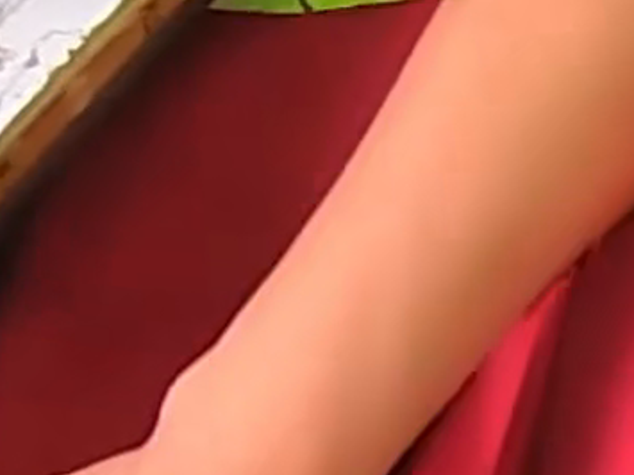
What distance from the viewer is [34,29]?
0.409 meters

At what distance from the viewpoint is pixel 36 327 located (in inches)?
19.32

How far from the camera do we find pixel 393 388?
297 mm

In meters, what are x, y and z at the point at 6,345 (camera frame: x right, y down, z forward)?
(-0.122, 0.043, 0.494)

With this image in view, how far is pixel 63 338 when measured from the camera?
1.598ft

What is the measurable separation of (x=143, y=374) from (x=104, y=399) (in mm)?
19

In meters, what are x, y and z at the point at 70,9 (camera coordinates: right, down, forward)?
(-0.082, -0.076, 0.415)

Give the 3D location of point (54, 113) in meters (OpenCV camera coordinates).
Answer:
(-0.084, -0.040, 0.399)

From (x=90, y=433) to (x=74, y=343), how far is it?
35mm

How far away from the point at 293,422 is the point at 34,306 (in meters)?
0.220

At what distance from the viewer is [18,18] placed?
1.348 feet

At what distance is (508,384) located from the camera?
34.2 cm

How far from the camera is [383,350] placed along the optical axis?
29.7 cm

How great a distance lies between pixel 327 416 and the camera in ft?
0.972

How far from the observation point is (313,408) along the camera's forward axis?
0.297 meters
